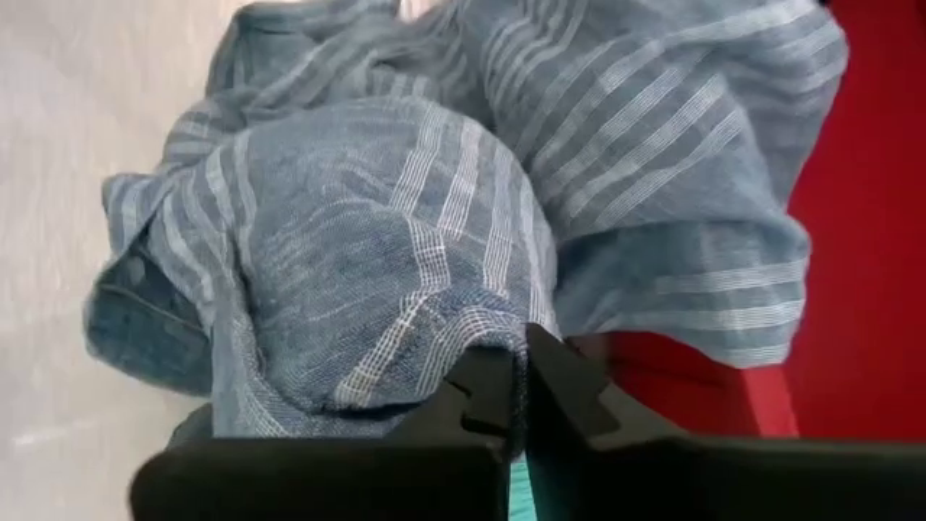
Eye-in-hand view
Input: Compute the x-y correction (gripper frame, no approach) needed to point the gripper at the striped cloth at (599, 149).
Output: Go 55 millimeters right and 27 millimeters up.
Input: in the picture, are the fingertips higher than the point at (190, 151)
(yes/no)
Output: No.
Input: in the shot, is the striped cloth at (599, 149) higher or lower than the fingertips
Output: In the shot, the striped cloth at (599, 149) appears higher than the fingertips.
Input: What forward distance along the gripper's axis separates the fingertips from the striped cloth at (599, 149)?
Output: Around 138 millimeters forward.
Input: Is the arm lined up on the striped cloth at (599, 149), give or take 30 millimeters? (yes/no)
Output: No.
